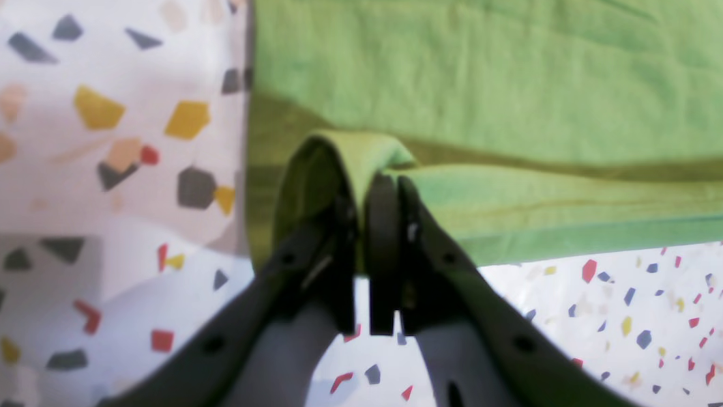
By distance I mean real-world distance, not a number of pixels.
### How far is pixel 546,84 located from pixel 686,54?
4.2 inches.

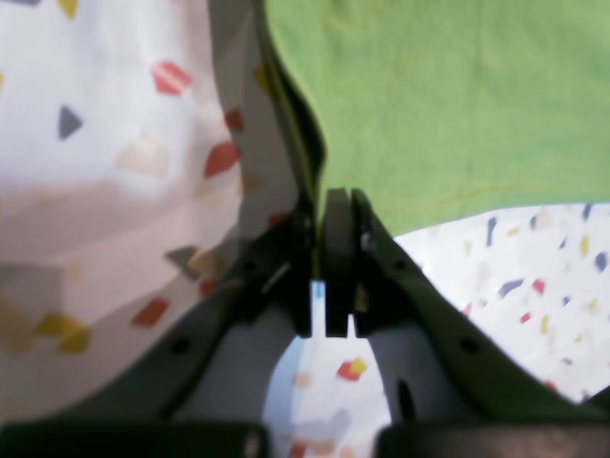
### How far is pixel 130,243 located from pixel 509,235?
6.9 inches.

